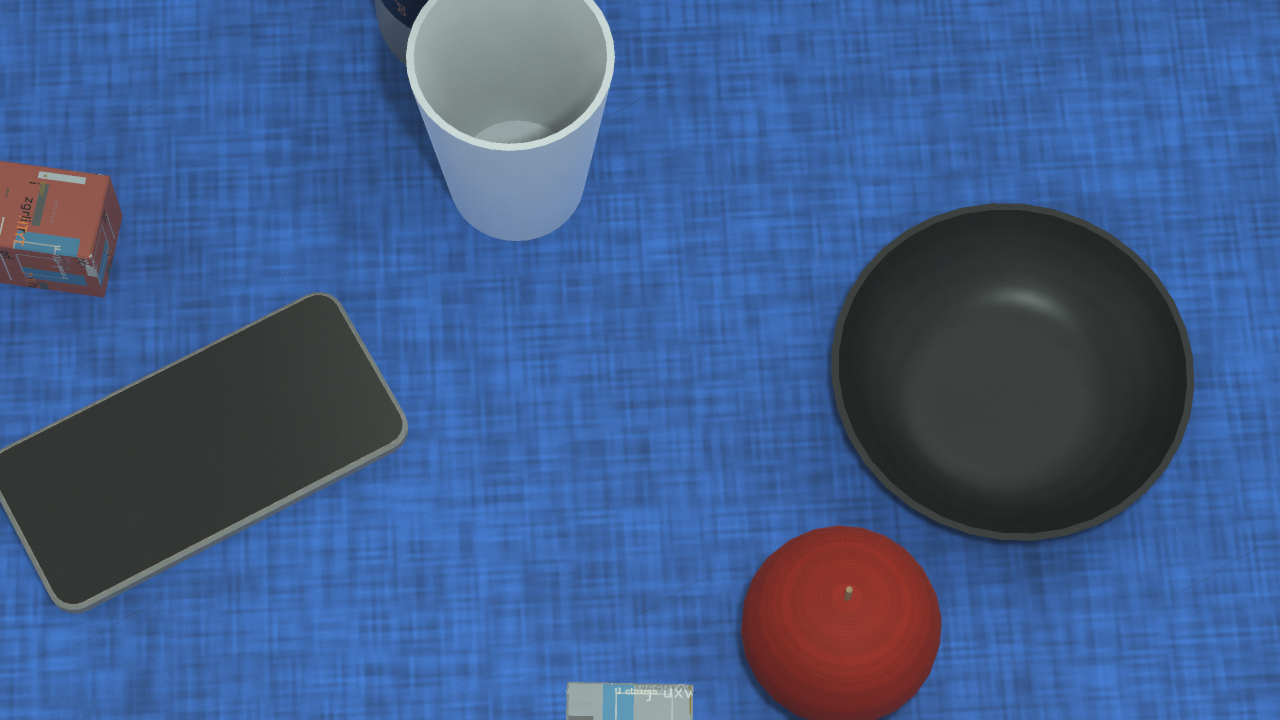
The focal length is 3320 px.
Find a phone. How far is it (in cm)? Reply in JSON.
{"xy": [198, 451], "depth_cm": 135.8}
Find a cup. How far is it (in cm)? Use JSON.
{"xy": [512, 99], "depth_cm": 140.5}
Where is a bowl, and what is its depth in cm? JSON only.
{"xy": [1012, 371], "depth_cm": 138.0}
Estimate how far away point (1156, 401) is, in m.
1.359
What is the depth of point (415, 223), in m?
1.406
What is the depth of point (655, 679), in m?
1.333
